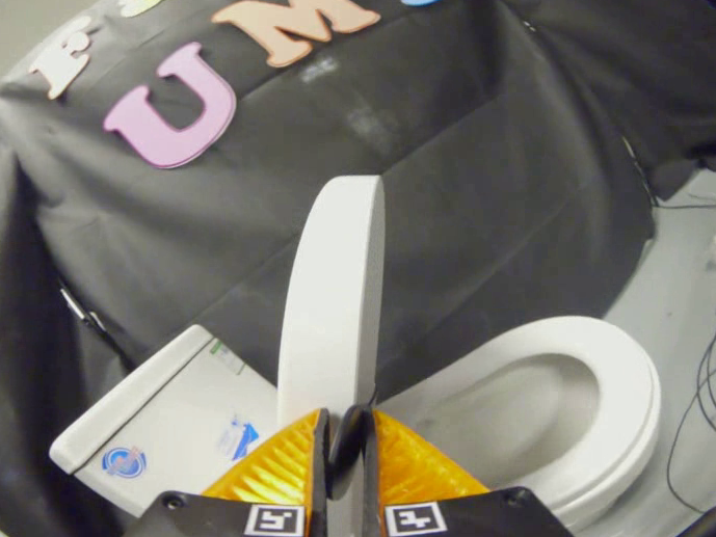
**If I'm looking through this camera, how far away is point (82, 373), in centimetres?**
49.5 centimetres

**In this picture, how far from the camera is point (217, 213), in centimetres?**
65.3 centimetres

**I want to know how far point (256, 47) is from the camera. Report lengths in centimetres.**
58.3 centimetres

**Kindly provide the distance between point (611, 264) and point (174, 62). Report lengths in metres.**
1.248 metres

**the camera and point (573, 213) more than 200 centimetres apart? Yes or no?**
no

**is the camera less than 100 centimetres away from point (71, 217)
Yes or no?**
yes

